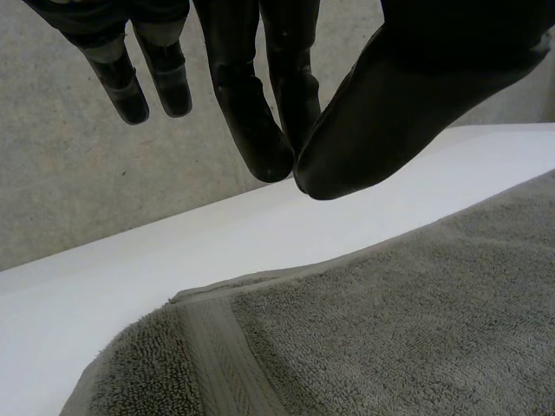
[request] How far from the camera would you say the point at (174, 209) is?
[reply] About 64.8 centimetres.
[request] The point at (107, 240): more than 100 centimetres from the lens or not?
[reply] nope
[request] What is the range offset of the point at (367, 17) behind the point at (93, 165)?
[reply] The point at (367, 17) is 18.2 centimetres farther back.
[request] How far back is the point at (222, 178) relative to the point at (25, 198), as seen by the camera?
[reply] Estimated 14.0 centimetres.
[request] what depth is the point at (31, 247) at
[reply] I'd say 55.6 centimetres.
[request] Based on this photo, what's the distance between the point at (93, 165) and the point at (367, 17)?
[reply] Best guess: 65.0 centimetres.
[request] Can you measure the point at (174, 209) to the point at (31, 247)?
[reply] My estimate is 23.7 centimetres.
